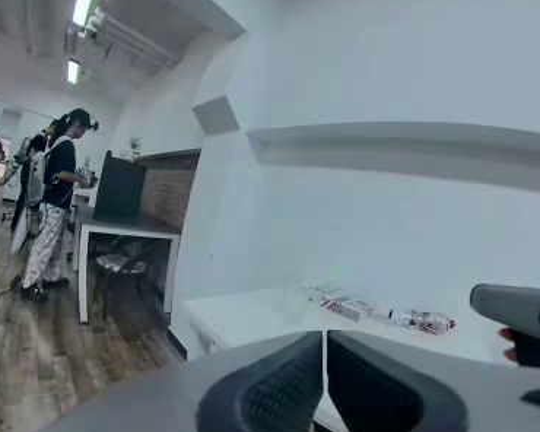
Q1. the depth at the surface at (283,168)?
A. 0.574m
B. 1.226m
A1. B

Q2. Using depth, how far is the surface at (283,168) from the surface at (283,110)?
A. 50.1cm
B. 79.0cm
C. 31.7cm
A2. C

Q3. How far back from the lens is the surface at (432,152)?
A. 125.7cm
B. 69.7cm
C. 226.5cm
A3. B

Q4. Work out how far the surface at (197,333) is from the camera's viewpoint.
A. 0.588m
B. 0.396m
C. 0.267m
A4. A

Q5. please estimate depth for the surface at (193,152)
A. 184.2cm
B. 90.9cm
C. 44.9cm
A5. A

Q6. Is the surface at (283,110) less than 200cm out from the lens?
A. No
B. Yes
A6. B

